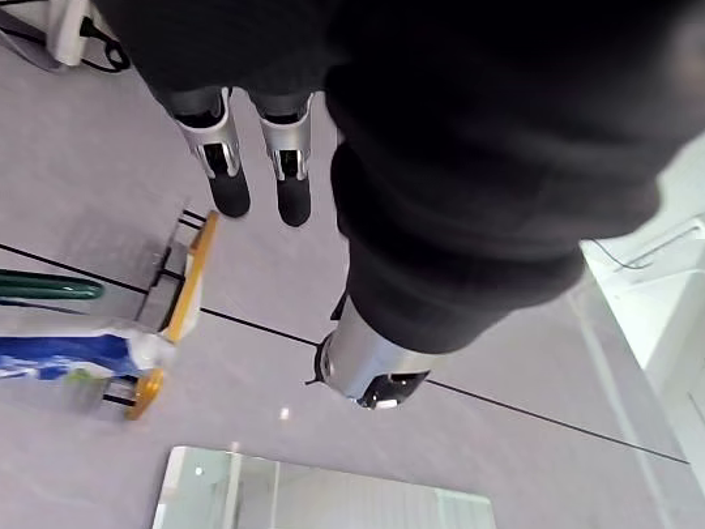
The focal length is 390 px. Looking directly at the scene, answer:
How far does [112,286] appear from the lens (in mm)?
528

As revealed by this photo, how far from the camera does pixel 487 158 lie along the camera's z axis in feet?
0.278

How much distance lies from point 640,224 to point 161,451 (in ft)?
1.693

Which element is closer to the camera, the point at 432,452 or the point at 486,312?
the point at 486,312

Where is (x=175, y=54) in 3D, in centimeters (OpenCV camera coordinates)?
(-3.8, -4.5, 8.5)

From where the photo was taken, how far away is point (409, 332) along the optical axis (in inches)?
6.71

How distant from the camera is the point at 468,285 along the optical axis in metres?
0.129

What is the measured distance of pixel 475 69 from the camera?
71mm

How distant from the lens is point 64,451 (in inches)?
16.02

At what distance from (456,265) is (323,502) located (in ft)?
1.745

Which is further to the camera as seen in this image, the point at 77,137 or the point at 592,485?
the point at 592,485

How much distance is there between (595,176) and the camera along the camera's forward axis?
88mm

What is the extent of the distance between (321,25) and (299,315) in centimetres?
64.6

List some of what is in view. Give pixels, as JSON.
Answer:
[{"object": "tube", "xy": [17, 346]}, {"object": "green stick", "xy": [4, 285]}]

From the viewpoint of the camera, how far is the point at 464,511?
692 mm

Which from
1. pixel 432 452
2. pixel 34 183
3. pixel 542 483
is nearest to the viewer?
pixel 34 183

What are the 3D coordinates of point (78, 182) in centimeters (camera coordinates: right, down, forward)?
(-40.3, -12.0, 57.7)

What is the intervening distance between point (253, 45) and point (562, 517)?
1.024 meters
